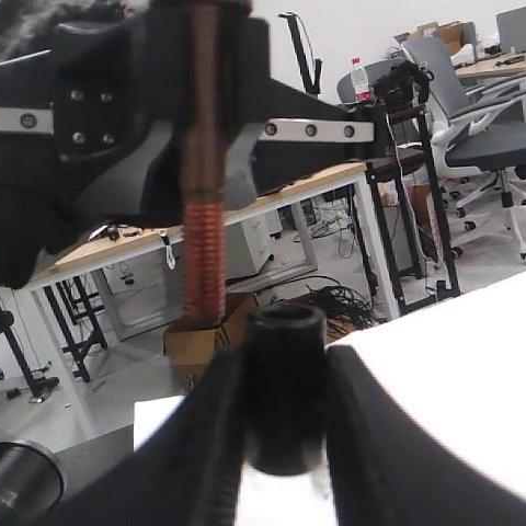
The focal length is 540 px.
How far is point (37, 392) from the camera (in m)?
2.499
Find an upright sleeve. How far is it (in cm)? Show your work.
Position in the image: (283, 377)
Edges: (283, 304), (283, 476)
Size in the image = 476 - 304 = 172 px
Physical size ≈ 3.5 cm
Depth = focal length × physical size / size in the image = 540 × 3.5 / 172 = 11.0 cm
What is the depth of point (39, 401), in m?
2.448
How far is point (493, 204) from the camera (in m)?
3.059
